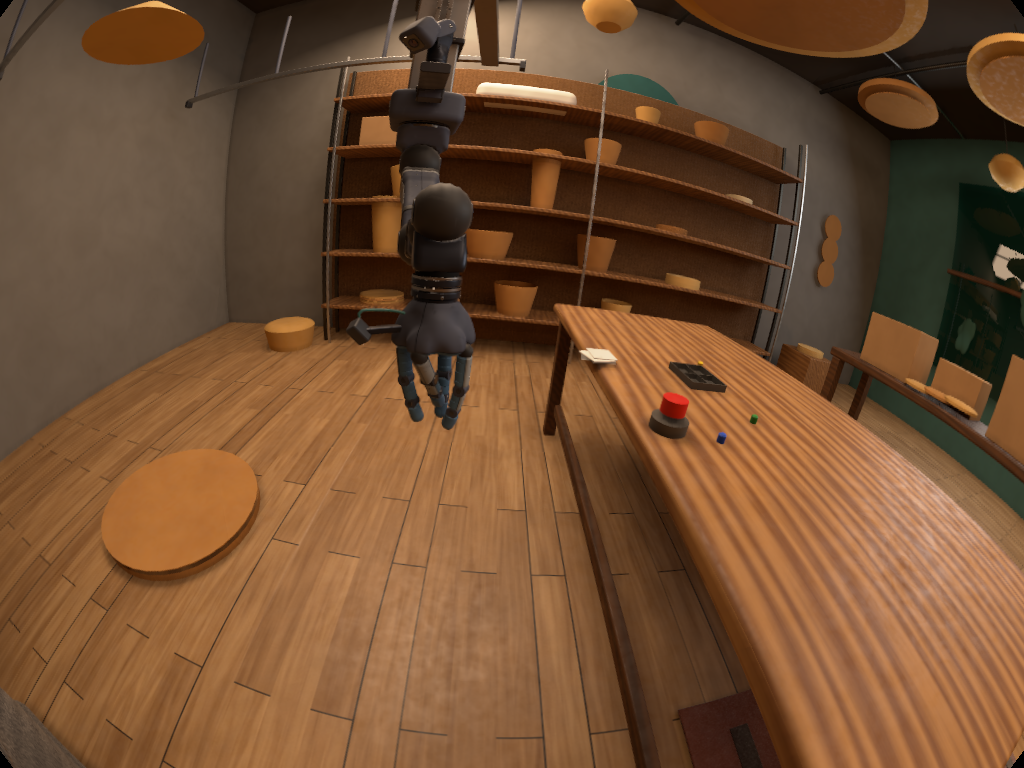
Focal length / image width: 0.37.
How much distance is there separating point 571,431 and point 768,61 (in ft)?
16.61

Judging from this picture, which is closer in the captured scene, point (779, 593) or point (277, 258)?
point (779, 593)

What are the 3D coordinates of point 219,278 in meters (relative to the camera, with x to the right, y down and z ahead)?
(-3.505, -1.264, 3.483)

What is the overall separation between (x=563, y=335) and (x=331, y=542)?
152.0 cm

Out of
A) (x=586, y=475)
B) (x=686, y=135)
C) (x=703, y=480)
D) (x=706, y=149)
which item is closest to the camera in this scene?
(x=703, y=480)

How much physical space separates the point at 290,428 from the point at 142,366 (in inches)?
89.89

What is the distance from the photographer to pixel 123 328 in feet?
6.88

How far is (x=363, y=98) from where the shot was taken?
252.2cm

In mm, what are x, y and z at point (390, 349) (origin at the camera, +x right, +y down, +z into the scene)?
(-1133, -322, 3408)

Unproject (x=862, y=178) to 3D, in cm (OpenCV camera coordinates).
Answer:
(495.3, -290.4, 314.1)

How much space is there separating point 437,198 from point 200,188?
450.3 centimetres

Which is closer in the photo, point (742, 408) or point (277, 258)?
point (742, 408)

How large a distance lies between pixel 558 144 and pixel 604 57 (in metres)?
1.23

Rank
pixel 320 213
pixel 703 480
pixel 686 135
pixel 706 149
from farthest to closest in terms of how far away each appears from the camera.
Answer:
1. pixel 320 213
2. pixel 706 149
3. pixel 686 135
4. pixel 703 480

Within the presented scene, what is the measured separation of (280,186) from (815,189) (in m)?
6.43

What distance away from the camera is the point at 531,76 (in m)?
2.86

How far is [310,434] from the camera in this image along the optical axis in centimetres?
195.5

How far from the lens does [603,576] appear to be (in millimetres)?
1029

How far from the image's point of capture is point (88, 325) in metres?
1.66

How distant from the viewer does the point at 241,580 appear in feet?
3.29

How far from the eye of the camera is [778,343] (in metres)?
4.11

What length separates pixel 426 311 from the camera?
0.41m

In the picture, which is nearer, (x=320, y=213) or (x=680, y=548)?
(x=680, y=548)
